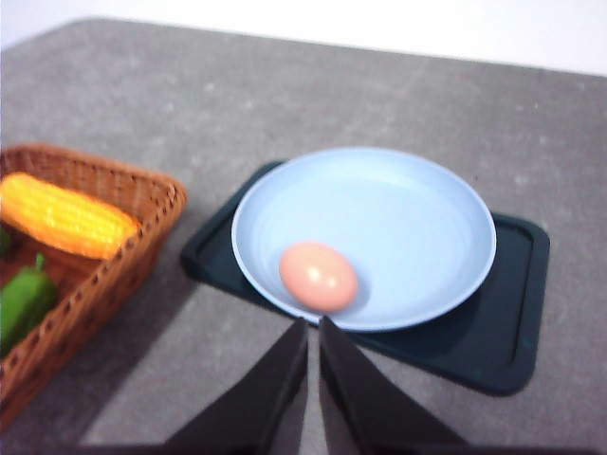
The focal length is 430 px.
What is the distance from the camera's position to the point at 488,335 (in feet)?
0.940

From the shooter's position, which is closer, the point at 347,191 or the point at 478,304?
the point at 478,304

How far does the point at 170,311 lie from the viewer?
1.034 ft

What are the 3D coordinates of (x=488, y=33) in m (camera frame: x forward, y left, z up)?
(0.603, -0.248, 0.270)

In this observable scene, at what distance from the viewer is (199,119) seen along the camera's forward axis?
0.528m

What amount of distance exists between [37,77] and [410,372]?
0.680 m

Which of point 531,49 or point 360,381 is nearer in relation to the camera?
point 360,381

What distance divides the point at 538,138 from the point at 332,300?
0.334m

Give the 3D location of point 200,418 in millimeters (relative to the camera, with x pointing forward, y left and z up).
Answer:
(72, 19, -32)

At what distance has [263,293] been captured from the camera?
0.928ft

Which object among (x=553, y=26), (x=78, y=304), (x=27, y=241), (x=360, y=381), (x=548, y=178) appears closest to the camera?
(x=360, y=381)

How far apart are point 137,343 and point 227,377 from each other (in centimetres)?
7.0

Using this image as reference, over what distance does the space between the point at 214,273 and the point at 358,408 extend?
270mm

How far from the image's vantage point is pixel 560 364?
0.897ft

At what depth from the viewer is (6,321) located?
0.259 meters

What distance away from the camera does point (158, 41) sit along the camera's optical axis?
73.8 centimetres

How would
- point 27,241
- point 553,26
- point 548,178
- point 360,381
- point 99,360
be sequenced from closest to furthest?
point 360,381, point 99,360, point 27,241, point 548,178, point 553,26

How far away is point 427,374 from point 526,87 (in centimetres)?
44.6

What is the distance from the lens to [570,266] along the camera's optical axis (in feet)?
1.093

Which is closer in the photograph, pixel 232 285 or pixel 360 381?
pixel 360 381

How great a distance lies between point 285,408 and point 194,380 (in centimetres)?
22.0

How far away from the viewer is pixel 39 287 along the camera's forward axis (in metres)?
0.282

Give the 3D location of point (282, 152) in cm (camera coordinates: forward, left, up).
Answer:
(46.9, 3.2, 8.1)
